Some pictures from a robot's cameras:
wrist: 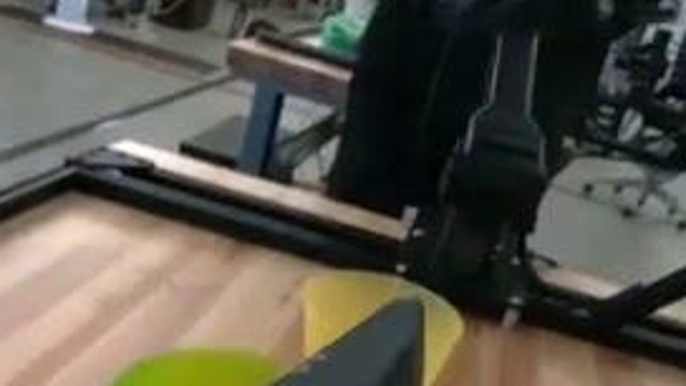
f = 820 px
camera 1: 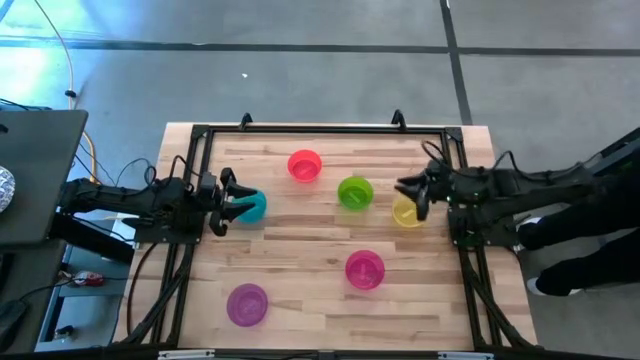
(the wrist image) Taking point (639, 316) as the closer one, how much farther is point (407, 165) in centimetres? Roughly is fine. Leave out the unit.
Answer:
20
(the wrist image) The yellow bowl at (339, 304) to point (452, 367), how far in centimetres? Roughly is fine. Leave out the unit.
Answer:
10
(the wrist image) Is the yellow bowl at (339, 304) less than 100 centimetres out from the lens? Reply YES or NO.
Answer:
YES
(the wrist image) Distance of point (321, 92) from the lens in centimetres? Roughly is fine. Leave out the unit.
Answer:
179
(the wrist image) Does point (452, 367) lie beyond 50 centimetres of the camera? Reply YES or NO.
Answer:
YES
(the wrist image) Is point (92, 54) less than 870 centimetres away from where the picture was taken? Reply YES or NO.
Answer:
YES
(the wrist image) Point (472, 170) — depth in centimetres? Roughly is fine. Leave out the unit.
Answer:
72
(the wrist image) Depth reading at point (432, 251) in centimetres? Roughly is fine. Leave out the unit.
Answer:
76
